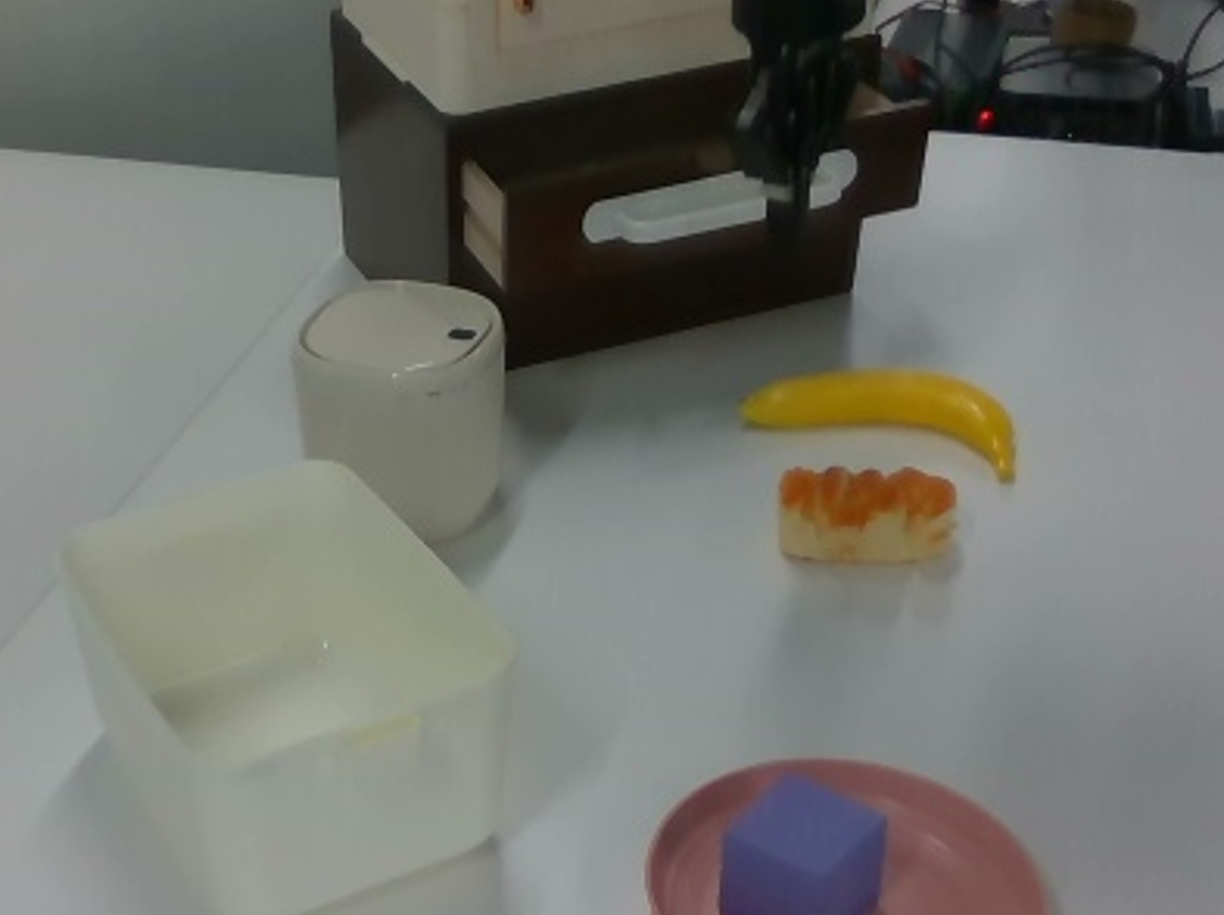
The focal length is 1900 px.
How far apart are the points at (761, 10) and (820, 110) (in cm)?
8.3
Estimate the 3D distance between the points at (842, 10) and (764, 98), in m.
0.06
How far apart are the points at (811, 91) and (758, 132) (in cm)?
4.6
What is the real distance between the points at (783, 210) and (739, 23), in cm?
12.0
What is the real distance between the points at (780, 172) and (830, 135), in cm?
6.0
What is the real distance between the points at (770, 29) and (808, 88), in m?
0.04
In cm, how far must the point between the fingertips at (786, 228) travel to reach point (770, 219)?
1.8
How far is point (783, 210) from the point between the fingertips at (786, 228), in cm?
2.3
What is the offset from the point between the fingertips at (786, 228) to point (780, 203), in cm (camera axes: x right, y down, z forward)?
-0.9, -1.1, -2.2
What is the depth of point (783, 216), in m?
1.15
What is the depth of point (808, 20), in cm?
105.8
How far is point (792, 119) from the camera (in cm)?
110.7
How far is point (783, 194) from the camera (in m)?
1.14
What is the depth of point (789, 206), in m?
1.15
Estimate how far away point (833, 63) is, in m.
1.10
